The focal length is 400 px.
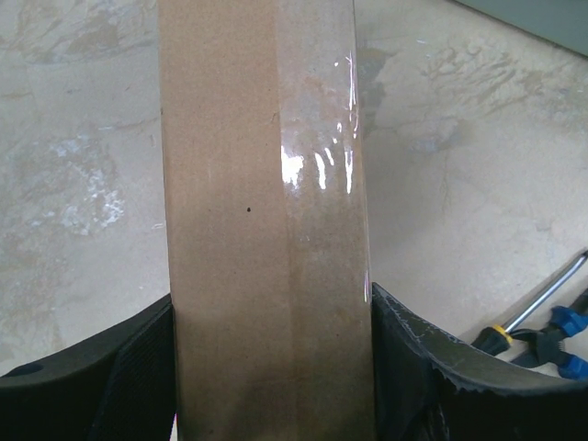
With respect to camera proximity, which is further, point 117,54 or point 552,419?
point 117,54

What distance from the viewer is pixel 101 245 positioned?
297mm

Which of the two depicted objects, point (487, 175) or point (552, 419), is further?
point (487, 175)

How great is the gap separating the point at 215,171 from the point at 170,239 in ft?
0.078

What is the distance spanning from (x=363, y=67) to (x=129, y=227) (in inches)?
8.55

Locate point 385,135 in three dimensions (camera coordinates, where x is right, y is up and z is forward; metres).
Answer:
(0.071, 0.066, 0.306)

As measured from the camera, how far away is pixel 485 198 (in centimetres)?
30.6

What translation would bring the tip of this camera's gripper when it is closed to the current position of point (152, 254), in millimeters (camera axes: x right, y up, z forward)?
(-102, 0, 149)

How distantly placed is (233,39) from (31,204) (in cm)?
25.7

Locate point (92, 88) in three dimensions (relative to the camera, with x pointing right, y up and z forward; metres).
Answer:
(-0.153, 0.100, 0.300)

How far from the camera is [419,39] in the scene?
30.9 cm

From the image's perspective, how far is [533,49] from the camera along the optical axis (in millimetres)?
311

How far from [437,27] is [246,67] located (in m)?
0.257

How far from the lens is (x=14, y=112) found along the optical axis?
0.978 feet

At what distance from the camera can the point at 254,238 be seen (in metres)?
0.113

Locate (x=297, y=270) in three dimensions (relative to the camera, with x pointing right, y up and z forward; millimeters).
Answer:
(1, -14, 113)

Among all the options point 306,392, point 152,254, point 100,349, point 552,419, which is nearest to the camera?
point 552,419

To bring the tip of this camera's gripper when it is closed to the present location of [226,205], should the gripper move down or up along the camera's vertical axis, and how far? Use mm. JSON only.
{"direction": "up", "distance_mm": 30}

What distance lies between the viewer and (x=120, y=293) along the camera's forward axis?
0.296 metres

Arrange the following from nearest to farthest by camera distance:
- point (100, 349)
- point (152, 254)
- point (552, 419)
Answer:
point (552, 419) → point (100, 349) → point (152, 254)

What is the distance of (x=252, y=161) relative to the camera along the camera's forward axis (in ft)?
0.372

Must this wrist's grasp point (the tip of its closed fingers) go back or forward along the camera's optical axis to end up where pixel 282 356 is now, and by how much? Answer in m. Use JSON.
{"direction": "back", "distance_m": 0.037}

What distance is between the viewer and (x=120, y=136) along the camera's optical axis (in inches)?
11.80

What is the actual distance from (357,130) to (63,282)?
270mm

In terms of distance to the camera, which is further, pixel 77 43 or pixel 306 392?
pixel 77 43

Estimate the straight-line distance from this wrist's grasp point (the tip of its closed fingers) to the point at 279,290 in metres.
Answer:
0.036
